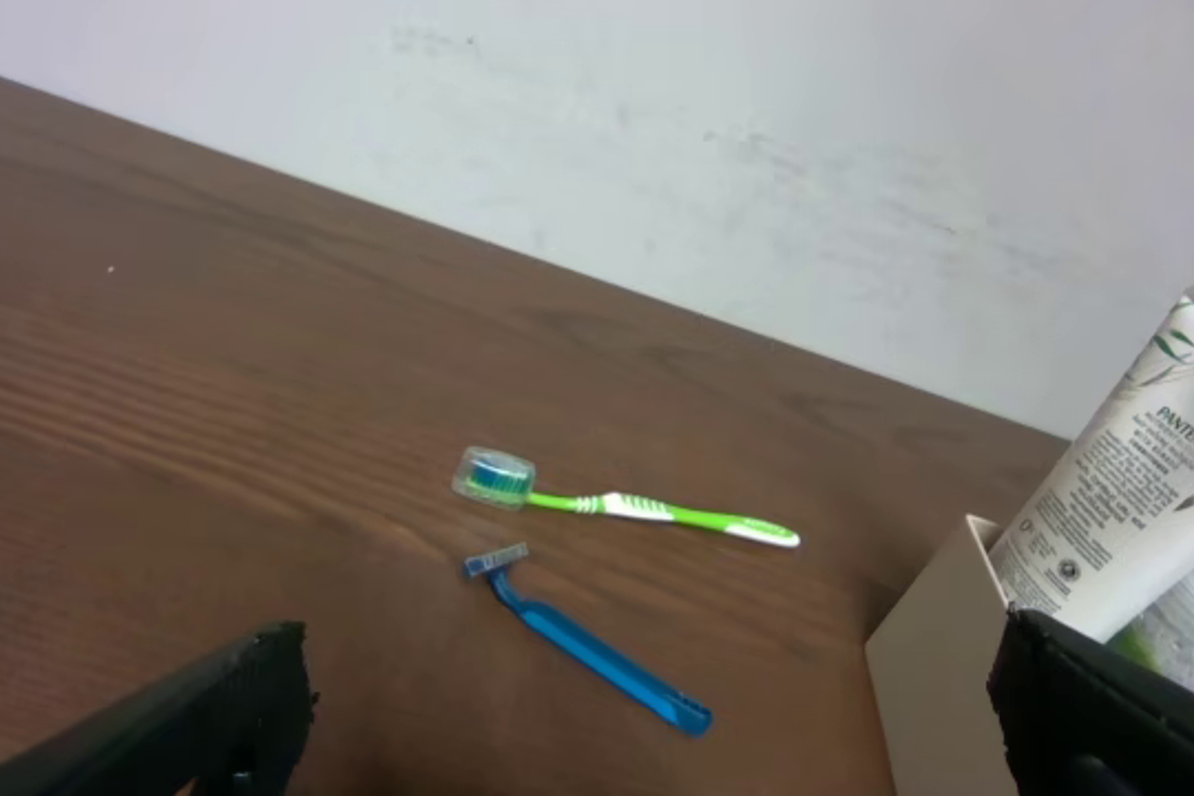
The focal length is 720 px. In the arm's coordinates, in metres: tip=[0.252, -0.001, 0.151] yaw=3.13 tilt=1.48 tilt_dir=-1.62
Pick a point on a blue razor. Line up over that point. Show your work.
Blue razor: pixel (673, 706)
Spot straight below the gripper: below the image
Offset right in the image ≈ 0.074 m
Offset up in the image ≈ 0.112 m
Image right, in the arm's axes = (cos(yaw), sin(yaw)) = (cos(3.13), sin(3.13)) = (-1.000, 0.012)
Image up, in the arm's axes = (-sin(yaw), cos(yaw)) = (-0.012, -1.000)
Move = offset right × image right + offset up × image up = 0.074 × (-1.000, 0.012) + 0.112 × (-0.012, -1.000) = (-0.075, -0.111) m
New position = tip + move = (0.252, -0.001) + (-0.075, -0.111) = (0.177, -0.112) m
Distance to move = √((-0.075)² + (-0.111)²) = 0.134 m
Lined up before the move (within 0.02 m)? 0.134 ≥ 0.02, so no
